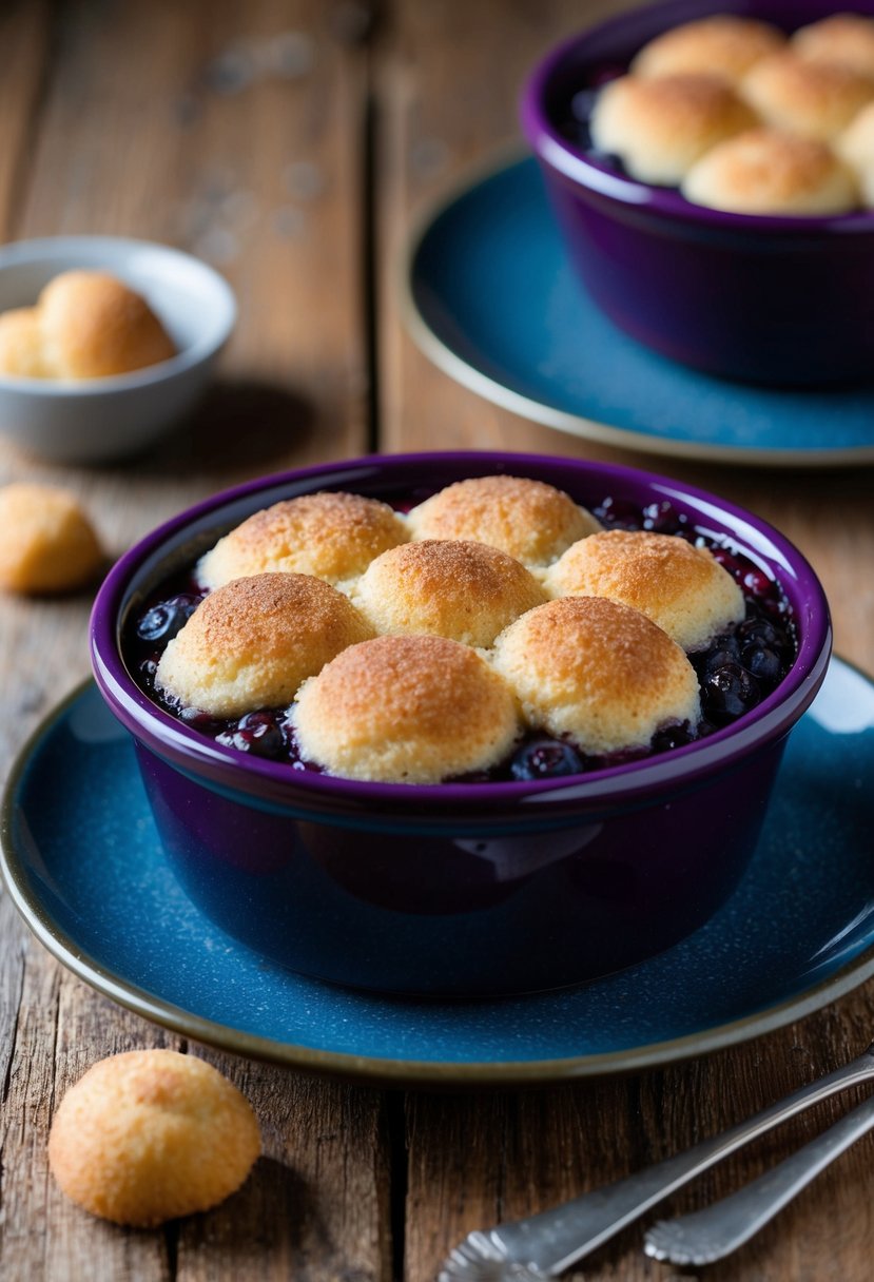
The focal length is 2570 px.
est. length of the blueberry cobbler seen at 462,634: 13.4 centimetres
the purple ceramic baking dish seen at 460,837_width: 11.9 centimetres
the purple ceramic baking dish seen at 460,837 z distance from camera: 47.1 centimetres
